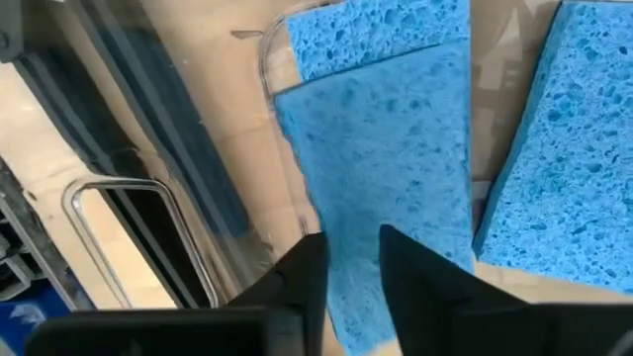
Q1. Guess how far pixel (429,50) is from the lens.
Options: 47 millimeters | 94 millimeters | 189 millimeters | 23 millimeters
A1. 94 millimeters

Q2. Which is closer to the camera if you compare pixel (226,251) and pixel (490,60)?
Options: pixel (490,60) | pixel (226,251)
A2. pixel (490,60)

Q3. Check whether the distance from the camera to pixel (262,142) exceeds 70 millimeters.
Options: No | Yes
A3. Yes

Q4. Need depth of pixel (496,45) from the camera.
Options: 116 millimeters | 58 millimeters
A4. 116 millimeters

